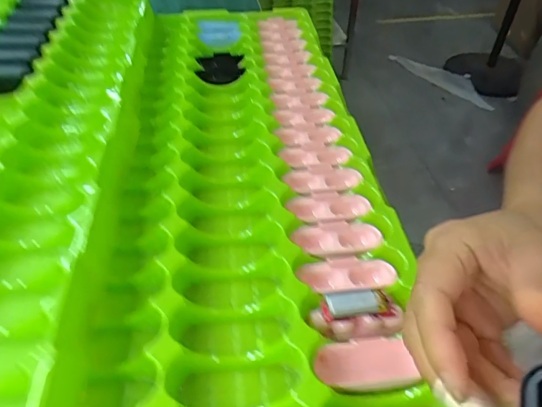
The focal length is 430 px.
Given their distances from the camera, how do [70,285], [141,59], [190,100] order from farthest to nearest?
1. [141,59]
2. [190,100]
3. [70,285]

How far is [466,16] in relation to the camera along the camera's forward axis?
2179mm

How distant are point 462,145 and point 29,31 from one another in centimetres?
152.0

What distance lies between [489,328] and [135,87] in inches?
14.07

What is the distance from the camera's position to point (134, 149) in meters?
0.377

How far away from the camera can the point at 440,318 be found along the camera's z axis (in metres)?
0.167

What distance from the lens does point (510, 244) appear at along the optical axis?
0.643 ft

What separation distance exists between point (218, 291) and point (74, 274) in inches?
3.59

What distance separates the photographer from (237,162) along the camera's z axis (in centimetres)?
36.6

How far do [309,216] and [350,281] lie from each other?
0.201 feet

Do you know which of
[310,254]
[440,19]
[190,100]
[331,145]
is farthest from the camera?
[440,19]

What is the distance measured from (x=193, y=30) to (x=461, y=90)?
1424 millimetres

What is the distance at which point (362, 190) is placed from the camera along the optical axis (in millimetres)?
325

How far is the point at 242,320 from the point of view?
26.3cm

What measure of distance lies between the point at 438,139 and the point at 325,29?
576 mm

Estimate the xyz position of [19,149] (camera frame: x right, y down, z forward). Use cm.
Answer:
(-18.6, -4.0, 31.5)

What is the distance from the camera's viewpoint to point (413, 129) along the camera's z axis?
150.0 centimetres

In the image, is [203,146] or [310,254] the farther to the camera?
[203,146]

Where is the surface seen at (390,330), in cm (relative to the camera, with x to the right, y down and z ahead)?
(7.1, 7.6, 25.4)

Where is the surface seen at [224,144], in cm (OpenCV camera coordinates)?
(-4.2, -5.3, 38.7)

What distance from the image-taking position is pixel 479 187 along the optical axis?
1.317m

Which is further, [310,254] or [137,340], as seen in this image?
[310,254]
